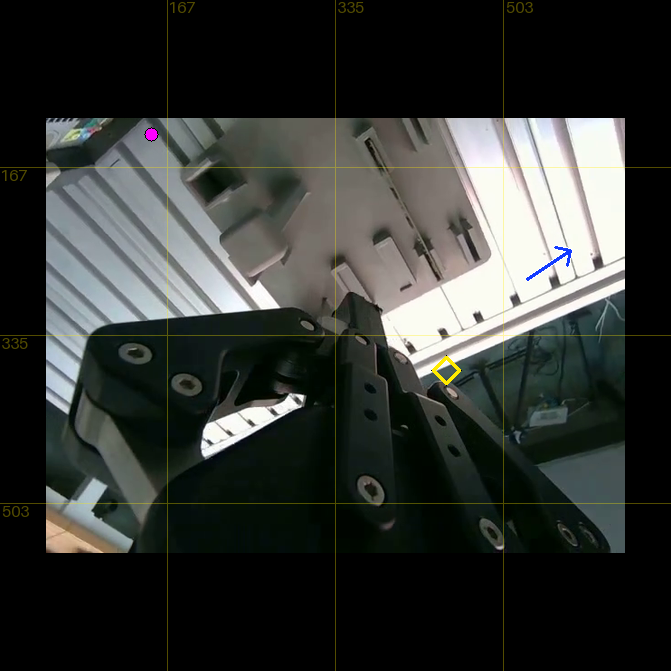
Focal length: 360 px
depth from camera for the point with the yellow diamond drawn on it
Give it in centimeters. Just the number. 144.1
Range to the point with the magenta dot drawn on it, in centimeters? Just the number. 30.0
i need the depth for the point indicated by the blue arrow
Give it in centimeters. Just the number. 33.8
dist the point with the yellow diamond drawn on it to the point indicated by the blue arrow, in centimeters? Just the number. 114.9
